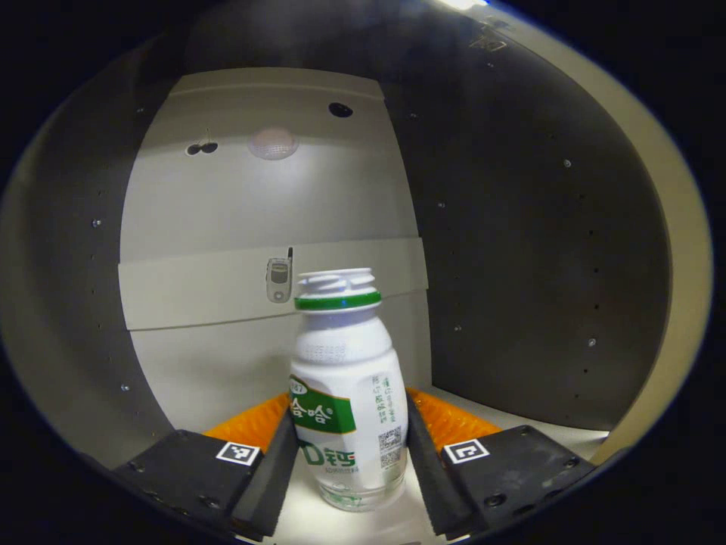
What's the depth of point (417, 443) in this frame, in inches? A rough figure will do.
3 inches.

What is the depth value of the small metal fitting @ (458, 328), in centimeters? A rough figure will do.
28 centimeters.

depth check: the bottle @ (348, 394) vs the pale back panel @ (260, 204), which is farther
The pale back panel.

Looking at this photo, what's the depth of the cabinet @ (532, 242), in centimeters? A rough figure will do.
18 centimeters.

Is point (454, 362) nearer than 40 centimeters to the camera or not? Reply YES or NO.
YES.

